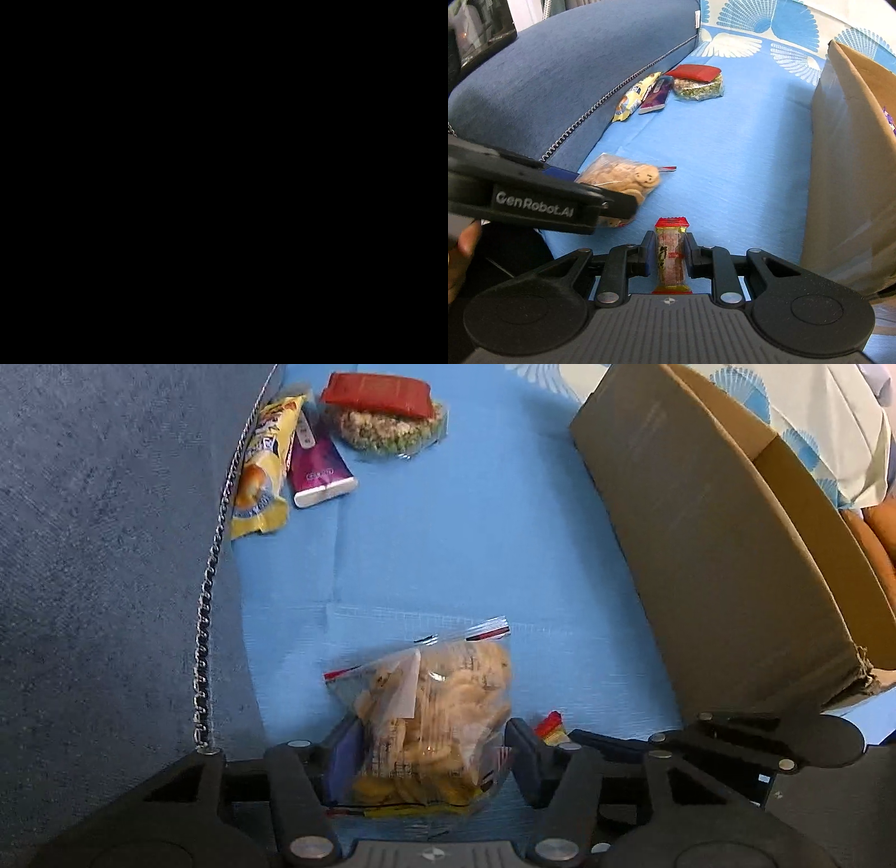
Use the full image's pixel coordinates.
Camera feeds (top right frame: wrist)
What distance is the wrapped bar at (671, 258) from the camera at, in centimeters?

12.8 cm

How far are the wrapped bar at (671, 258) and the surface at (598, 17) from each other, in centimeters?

31.2 cm

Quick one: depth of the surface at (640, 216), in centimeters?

19.5 cm

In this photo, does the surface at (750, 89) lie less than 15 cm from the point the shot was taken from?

No

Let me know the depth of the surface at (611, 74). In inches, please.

10.0 in

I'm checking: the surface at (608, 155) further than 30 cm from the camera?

No

